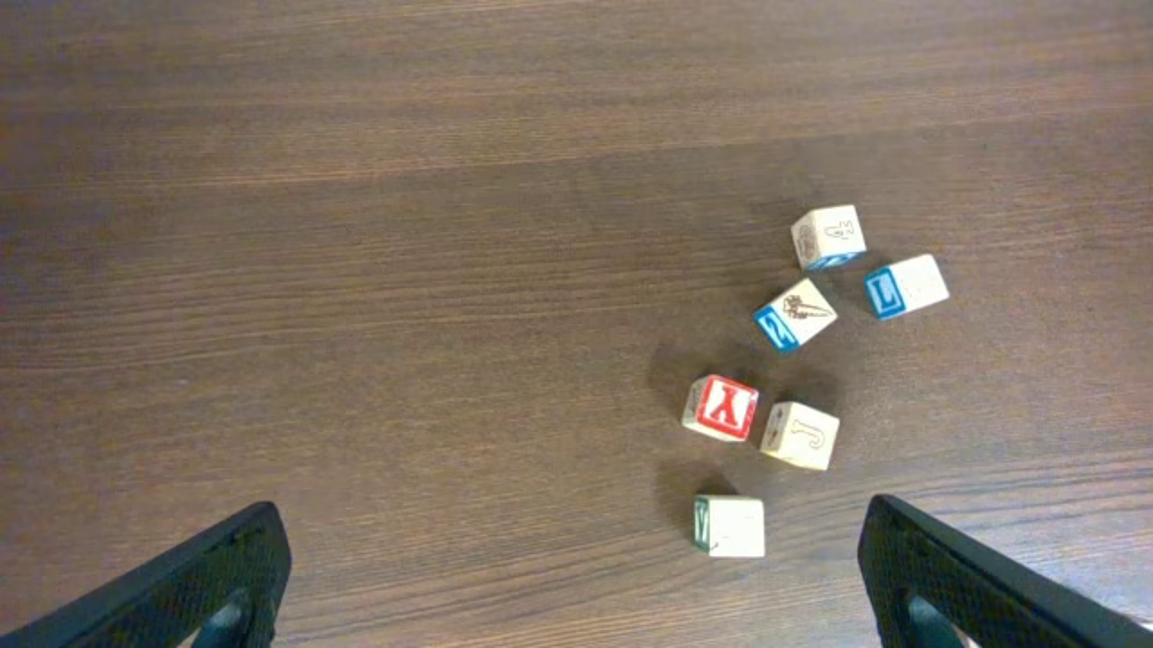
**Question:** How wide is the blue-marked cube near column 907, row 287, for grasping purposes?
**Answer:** 2.9 cm

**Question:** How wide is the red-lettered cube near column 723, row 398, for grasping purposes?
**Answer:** 3.7 cm

